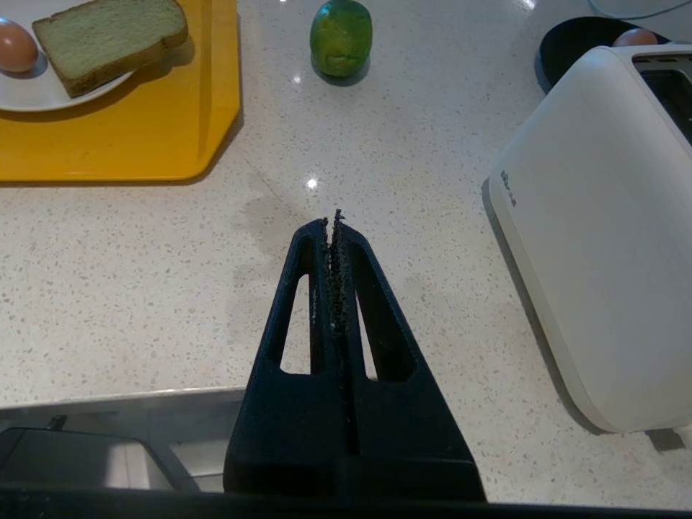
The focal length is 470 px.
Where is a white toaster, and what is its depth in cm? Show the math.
Pixel: (615, 181)
Edge pixels: (615, 48), (615, 431)
Span in the image = 431 - 48 = 383 px
Physical span ≈ 23.7 cm
Depth = focal length · physical span / span in the image = 470 · 23.7 / 383 = 29.1 cm
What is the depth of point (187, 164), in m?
0.402
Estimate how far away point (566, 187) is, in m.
0.310
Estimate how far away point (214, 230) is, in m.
0.369
